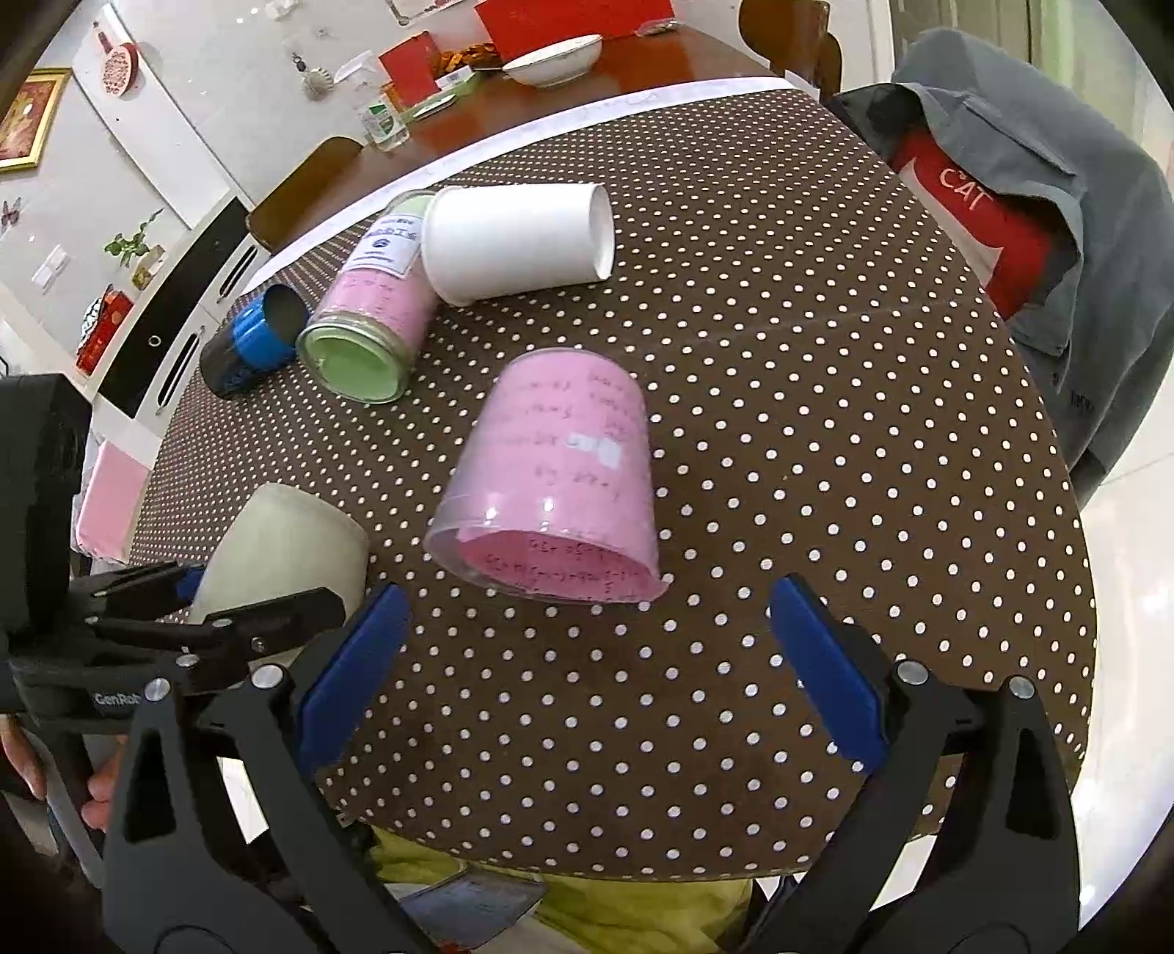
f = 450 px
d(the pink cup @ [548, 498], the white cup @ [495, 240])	152 mm
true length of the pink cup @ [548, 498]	84 mm
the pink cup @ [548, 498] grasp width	59 mm
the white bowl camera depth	493 mm
